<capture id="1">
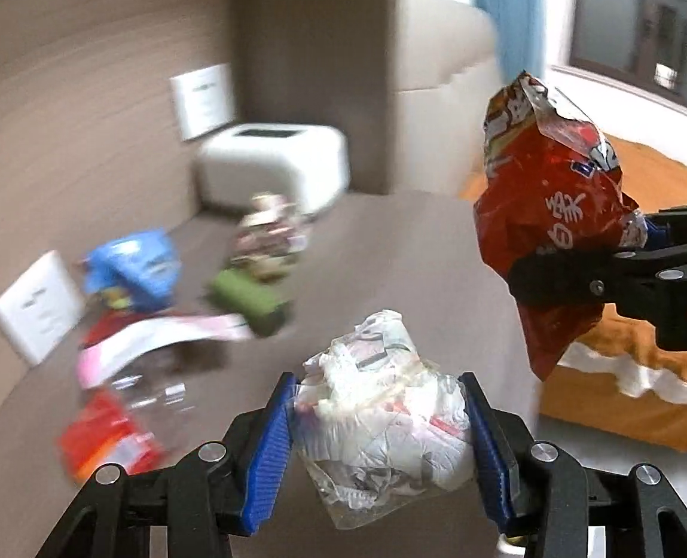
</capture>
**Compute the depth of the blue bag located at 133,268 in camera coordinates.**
Somewhere near 0.280m.

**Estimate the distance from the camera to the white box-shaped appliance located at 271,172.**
0.389m or so.

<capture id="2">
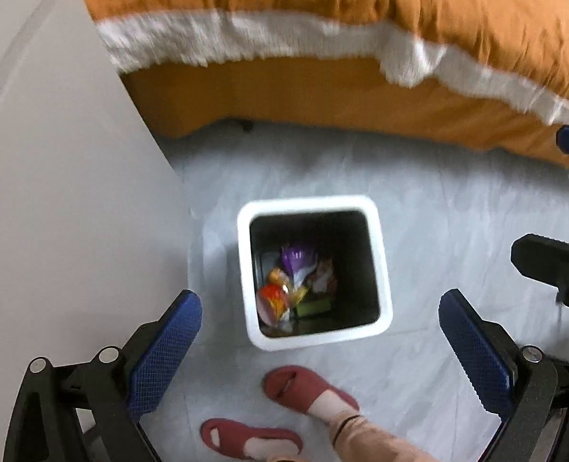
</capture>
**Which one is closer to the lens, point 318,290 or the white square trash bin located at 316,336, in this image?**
Closer: the white square trash bin located at 316,336

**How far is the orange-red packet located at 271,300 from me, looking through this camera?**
Roughly 0.556m from the viewpoint.

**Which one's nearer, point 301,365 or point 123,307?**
Point 123,307.

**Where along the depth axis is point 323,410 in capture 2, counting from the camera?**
That's 0.561m.

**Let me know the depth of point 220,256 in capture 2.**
Point 220,256 in capture 2 sits about 0.700m away.

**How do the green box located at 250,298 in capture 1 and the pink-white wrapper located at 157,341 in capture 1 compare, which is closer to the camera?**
The closer one is the pink-white wrapper.

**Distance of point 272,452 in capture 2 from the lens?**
Around 0.536m.

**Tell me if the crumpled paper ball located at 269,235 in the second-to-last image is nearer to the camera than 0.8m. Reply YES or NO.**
YES

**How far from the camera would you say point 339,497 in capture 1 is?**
0.089m from the camera.

